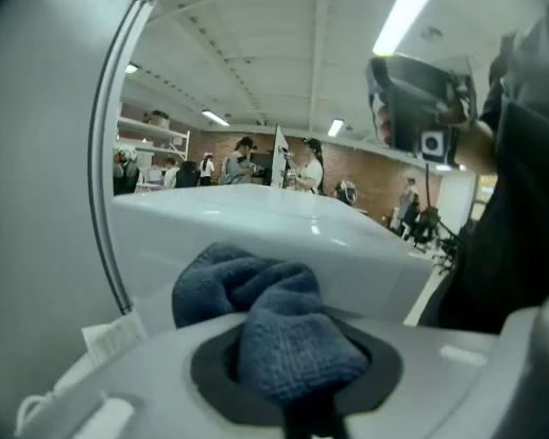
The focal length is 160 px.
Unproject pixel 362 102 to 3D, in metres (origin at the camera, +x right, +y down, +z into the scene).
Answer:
(1.623, -2.243, 2.383)

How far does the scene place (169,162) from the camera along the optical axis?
2.446 metres

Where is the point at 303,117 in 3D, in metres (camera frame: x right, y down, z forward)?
(0.719, -2.686, 3.740)

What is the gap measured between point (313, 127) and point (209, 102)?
290.0 cm

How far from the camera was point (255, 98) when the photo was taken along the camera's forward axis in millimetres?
3129

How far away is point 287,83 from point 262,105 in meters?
1.207

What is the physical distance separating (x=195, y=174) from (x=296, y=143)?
10.363 ft

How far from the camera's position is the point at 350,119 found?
3173 mm

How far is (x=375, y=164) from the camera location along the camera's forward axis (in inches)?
159.86

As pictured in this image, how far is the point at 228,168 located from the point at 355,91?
2511mm

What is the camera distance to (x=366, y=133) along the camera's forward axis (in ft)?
11.854

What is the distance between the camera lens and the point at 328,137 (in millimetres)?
4229

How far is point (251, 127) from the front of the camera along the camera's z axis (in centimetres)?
452.3

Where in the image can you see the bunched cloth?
(279, 319)

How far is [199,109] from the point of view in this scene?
3.620m
